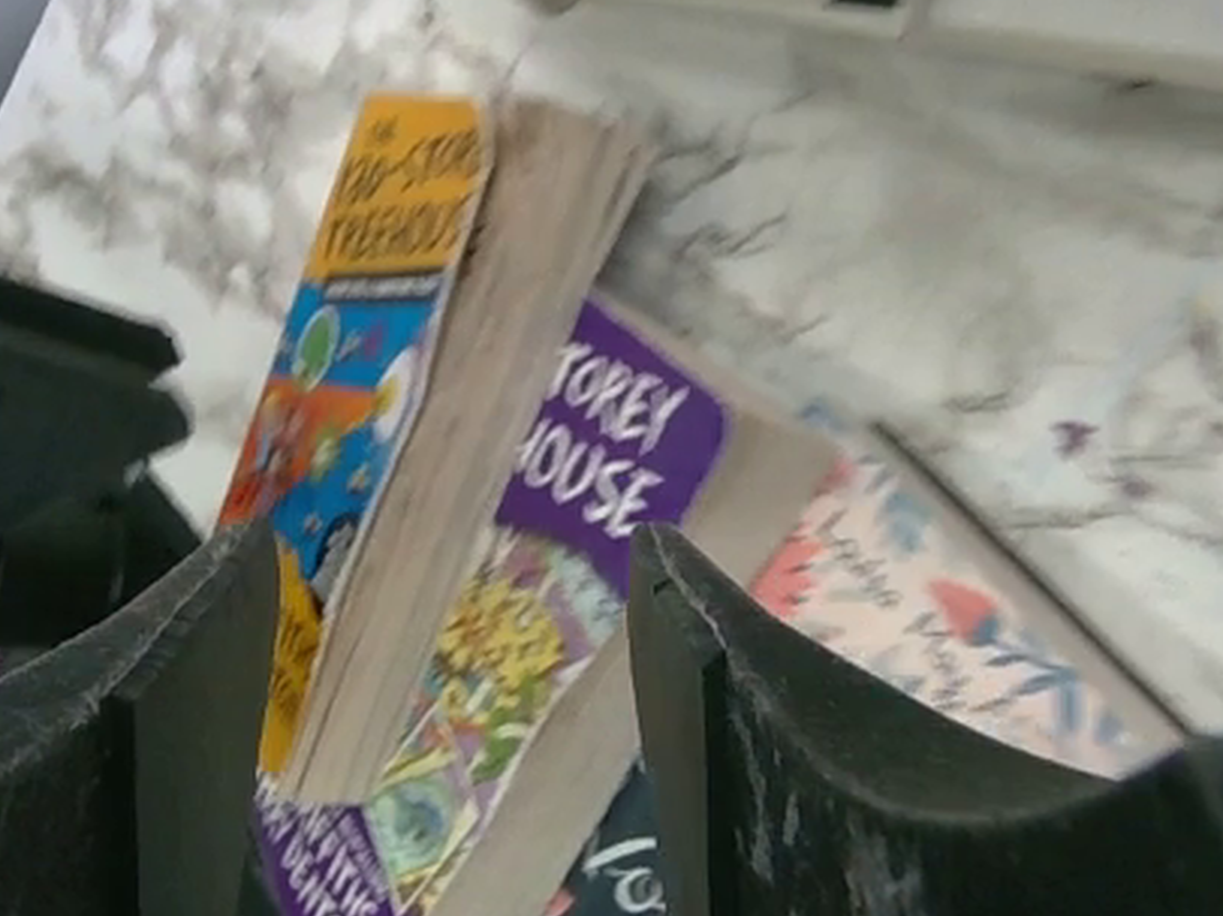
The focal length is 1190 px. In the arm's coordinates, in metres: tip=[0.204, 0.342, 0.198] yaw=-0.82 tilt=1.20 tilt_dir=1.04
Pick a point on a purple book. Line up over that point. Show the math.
Purple book: pixel (628, 432)
Going straight down, the gripper lands at: (873, 601)
Offset right in the image: about -0.051 m
Offset up in the image: about 0.044 m
Image right, in the arm's axes = (cos(yaw), sin(yaw)) = (cos(-0.82), sin(-0.82)) = (0.682, -0.731)
Image up, in the arm's axes = (-sin(yaw), cos(yaw)) = (0.731, 0.682)
Move = offset right * image right + offset up * image up = -0.051 * (0.682, -0.731) + 0.044 * (0.731, 0.682) = (-0.003, 0.067) m
New position = tip + move = (0.204, 0.342) + (-0.003, 0.067) = (0.201, 0.409) m
Length of the move = sqrt((-0.003)^2 + 0.067^2) = 0.067 m
Lined up before the move (within 0.02 m)? 0.067 >= 0.02, so no
